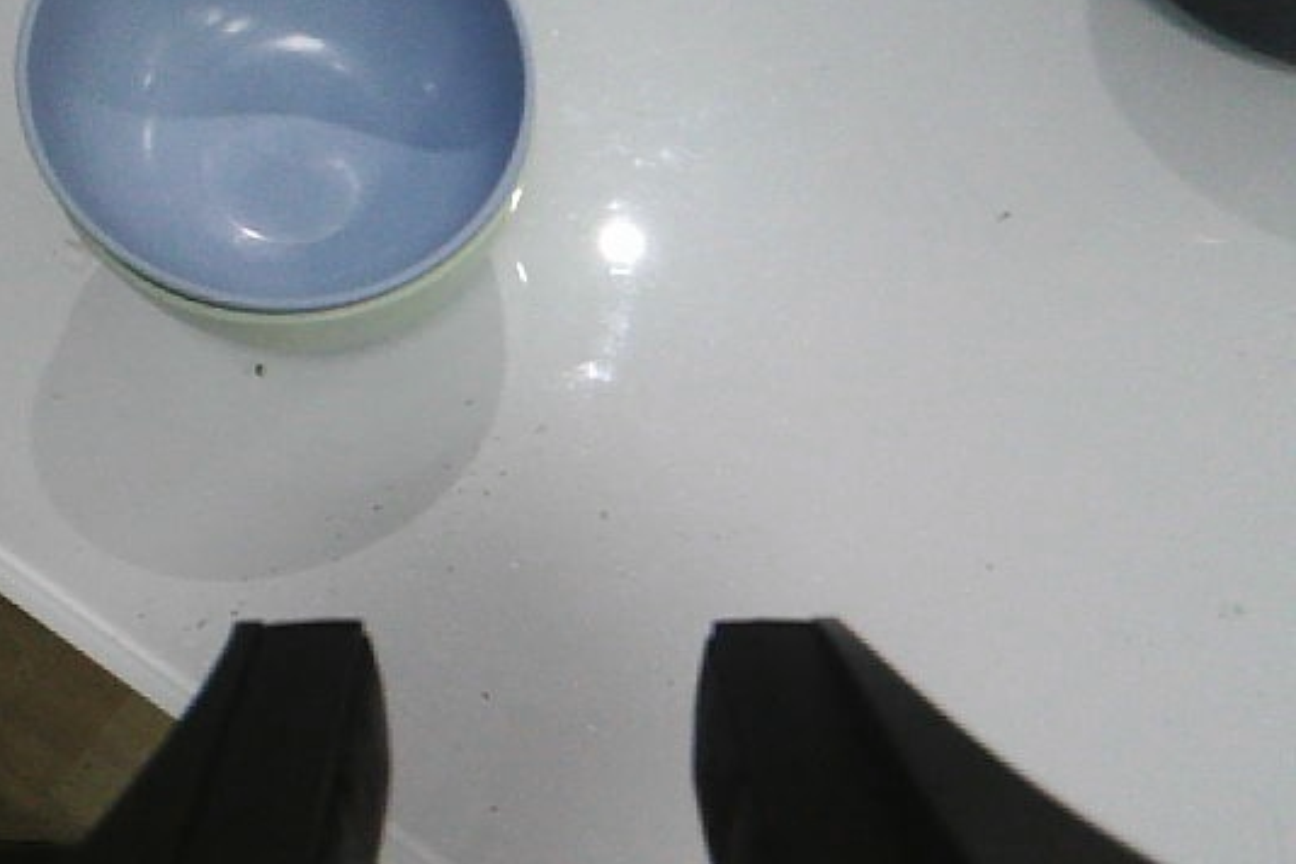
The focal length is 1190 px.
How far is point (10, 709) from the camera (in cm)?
109.5
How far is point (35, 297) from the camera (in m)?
0.37
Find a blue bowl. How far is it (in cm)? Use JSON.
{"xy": [273, 71], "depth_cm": 37.4}
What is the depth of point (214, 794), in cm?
8.7
